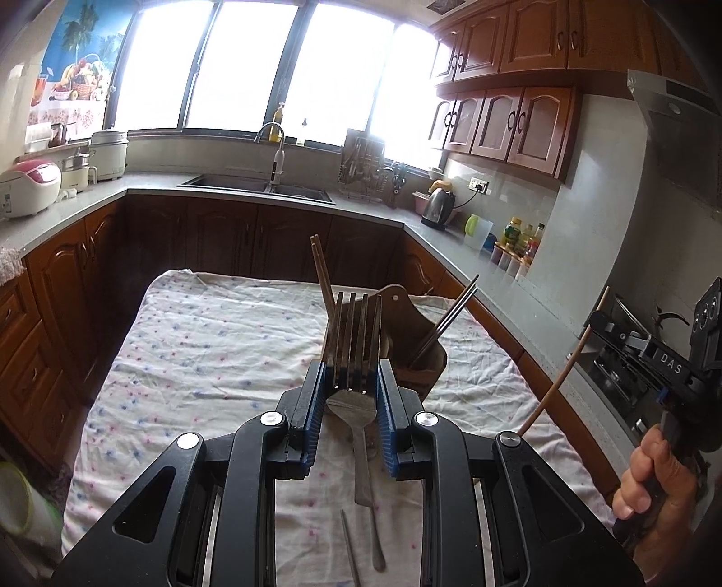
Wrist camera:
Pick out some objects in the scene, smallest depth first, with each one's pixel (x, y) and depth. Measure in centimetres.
1. brown utensil holder: [403, 326], 35.4 cm
2. condiment bottle: [515, 263], 103.6 cm
3. condiment bottle: [512, 231], 119.5 cm
4. electric kettle: [438, 210], 140.9 cm
5. kitchen sink: [246, 184], 143.8 cm
6. silver faucet: [277, 171], 147.3 cm

